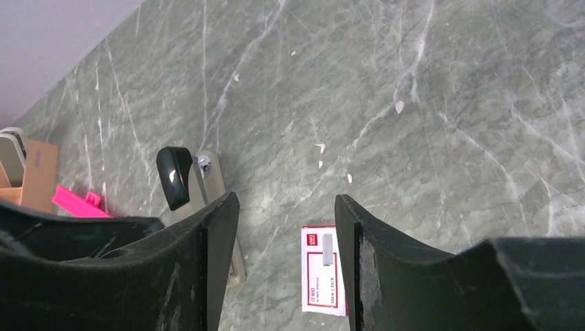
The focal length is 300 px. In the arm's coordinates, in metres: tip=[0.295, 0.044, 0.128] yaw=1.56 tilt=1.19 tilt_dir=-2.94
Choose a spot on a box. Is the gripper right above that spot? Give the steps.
Box: at (323, 289)
Where the gripper would land: (357, 220)
Gap right in the picture ~ -0.028 m
Gap up in the picture ~ -0.056 m
Picture right, in the arm's axes = (cos(yaw), sin(yaw)) = (cos(1.56), sin(1.56)) = (0.011, 1.000)
Picture up, in the arm's axes = (-sin(yaw), cos(yaw)) = (-1.000, 0.011)
Move = gap right * picture right + gap up * picture up = -0.028 * (0.011, 1.000) + (-0.056) * (-1.000, 0.011) = (0.056, -0.029) m
Goal = tip + move = (0.295, 0.044) + (0.056, -0.029) = (0.351, 0.015) m
Distance to move = sqrt(0.056**2 + (-0.029)**2) = 0.063 m
Lined up (within 0.02 m)? 0.063 >= 0.02, so no
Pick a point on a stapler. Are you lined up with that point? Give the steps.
Stapler: at (192, 178)
Where the gripper would land: (357, 220)
Gap right in the picture ~ -0.155 m
Gap up in the picture ~ 0.043 m
Picture right, in the arm's axes = (cos(yaw), sin(yaw)) = (cos(1.56), sin(1.56)) = (0.011, 1.000)
Picture up, in the arm's axes = (-sin(yaw), cos(yaw)) = (-1.000, 0.011)
Move = gap right * picture right + gap up * picture up = -0.155 * (0.011, 1.000) + 0.043 * (-1.000, 0.011) = (-0.045, -0.155) m
Goal = tip + move = (0.295, 0.044) + (-0.045, -0.155) = (0.250, -0.111) m
Distance to move = sqrt((-0.045)**2 + (-0.155)**2) = 0.161 m
Lined up (within 0.02 m)? 0.161 >= 0.02, so no
